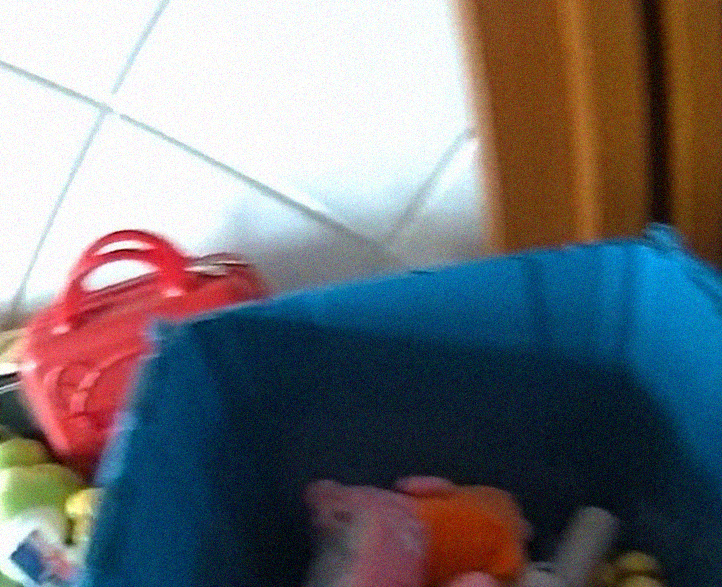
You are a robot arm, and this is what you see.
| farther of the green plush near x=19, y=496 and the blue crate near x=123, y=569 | The green plush |
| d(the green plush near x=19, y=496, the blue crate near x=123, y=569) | 44.1 centimetres |
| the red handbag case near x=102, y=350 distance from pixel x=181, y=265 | 12.7 centimetres |
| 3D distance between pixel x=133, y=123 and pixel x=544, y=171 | 52.4 centimetres |
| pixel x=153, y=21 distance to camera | 73.5 centimetres |
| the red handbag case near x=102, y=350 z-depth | 66.6 centimetres |
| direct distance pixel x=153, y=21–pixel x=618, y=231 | 64.4 centimetres |
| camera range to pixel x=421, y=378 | 51.2 centimetres |
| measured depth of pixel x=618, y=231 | 81.1 centimetres |
